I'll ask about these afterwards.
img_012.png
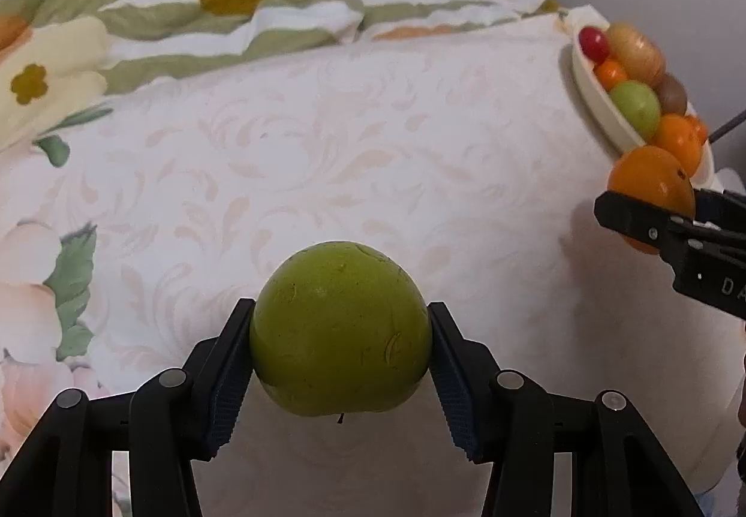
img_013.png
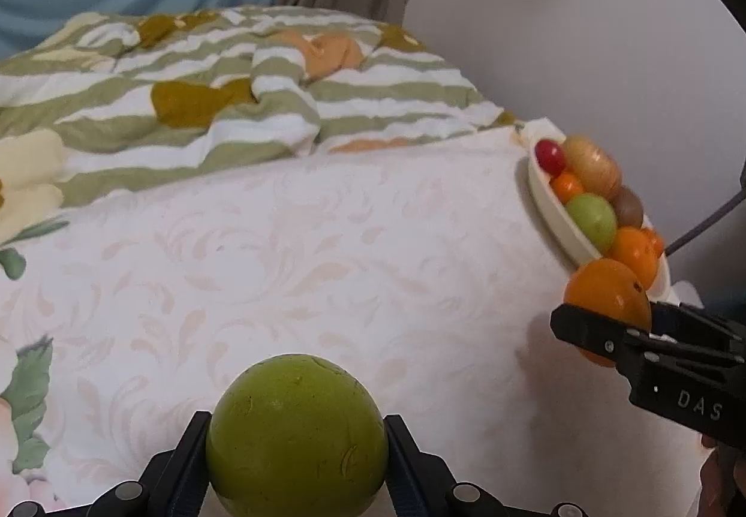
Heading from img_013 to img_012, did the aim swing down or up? Down.
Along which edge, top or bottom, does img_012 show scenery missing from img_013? Bottom.
